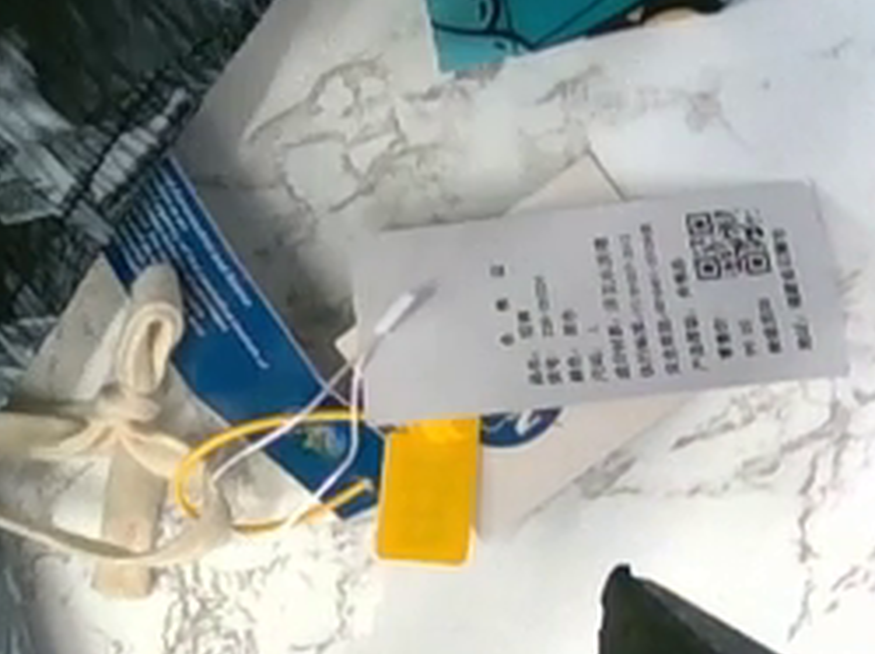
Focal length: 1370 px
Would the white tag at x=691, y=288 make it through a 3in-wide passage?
Yes.
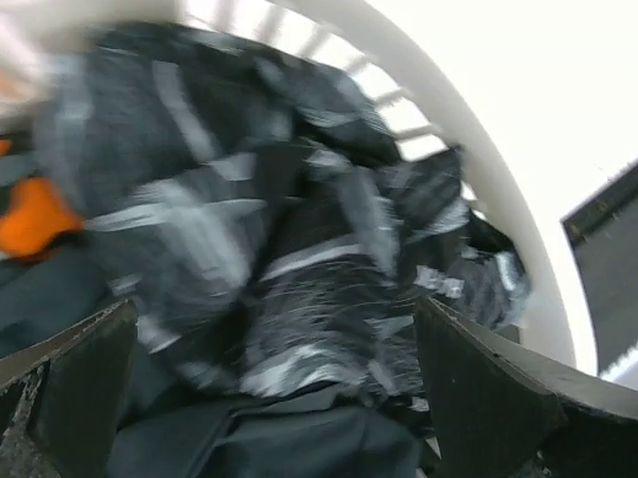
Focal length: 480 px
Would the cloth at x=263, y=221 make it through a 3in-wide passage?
No.
